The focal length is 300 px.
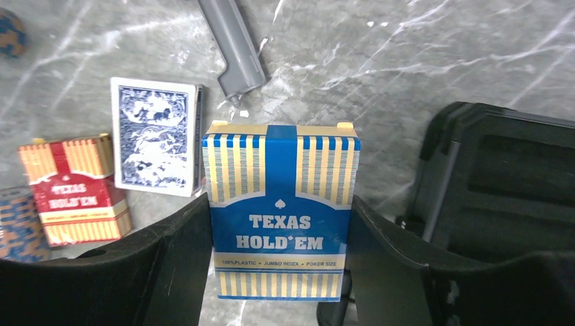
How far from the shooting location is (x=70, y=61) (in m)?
0.238

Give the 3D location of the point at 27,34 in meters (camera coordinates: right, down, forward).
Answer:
(-0.213, -0.102, 0.234)

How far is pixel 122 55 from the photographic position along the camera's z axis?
236 millimetres

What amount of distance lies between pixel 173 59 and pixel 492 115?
0.776ft

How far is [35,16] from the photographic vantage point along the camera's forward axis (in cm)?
23.1

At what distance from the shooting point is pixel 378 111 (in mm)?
242

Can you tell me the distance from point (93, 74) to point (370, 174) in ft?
0.811

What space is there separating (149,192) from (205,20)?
0.510 feet

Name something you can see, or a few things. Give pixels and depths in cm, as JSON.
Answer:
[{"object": "open black case", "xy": [502, 183], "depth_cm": 22.3}, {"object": "loose blue-backed deck", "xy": [154, 136], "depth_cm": 23.3}]

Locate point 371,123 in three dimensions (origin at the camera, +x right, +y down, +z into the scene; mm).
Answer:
(66, -31, 245)

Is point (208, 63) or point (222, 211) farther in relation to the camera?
point (208, 63)

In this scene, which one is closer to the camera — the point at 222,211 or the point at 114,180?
the point at 222,211

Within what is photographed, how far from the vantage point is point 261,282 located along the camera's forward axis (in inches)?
5.82

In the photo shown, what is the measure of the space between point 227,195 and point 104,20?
0.202 metres

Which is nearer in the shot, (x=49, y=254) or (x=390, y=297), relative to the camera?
(x=390, y=297)

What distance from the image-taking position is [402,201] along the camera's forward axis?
0.260 metres

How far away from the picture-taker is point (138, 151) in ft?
0.774

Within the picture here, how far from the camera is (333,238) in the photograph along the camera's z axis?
13.7 centimetres
